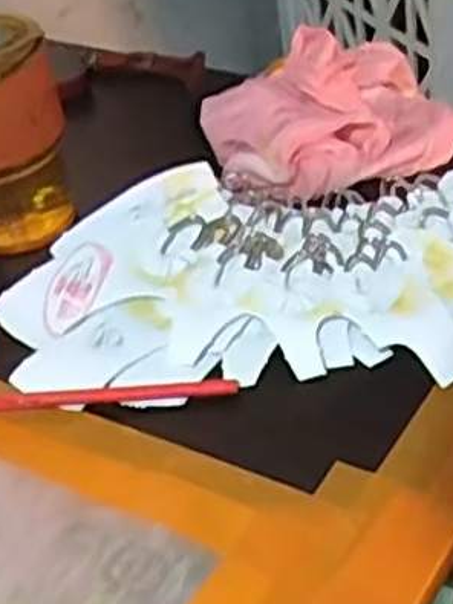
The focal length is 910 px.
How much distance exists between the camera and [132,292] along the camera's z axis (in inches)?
18.18

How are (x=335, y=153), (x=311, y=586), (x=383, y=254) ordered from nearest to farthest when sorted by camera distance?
(x=311, y=586) < (x=383, y=254) < (x=335, y=153)

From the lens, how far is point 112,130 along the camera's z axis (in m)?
0.696

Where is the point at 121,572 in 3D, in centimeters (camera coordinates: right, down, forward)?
(-4.1, 10.5, 35.0)

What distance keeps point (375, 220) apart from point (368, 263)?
3.6 centimetres

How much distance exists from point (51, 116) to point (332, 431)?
23.0 centimetres

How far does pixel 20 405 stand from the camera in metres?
0.430

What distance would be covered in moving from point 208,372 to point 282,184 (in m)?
0.142

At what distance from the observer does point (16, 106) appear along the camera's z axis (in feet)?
1.597

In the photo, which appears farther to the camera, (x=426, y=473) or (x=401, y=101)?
(x=401, y=101)

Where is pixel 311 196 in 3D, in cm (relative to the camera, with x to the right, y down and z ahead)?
(4.9, -5.9, 52.7)

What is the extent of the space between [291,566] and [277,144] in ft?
0.879

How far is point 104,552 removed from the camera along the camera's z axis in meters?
0.360

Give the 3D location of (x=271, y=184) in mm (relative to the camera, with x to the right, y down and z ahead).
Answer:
(26, -66, 528)

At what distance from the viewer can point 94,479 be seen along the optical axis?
1.292 ft

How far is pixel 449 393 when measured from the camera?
0.398 metres

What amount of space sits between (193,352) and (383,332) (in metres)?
0.091

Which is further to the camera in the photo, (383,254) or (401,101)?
(401,101)

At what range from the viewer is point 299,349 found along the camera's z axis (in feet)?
1.406

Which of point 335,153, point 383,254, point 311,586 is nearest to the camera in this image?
point 311,586

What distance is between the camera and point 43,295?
0.468m

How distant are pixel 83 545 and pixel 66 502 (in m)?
0.026
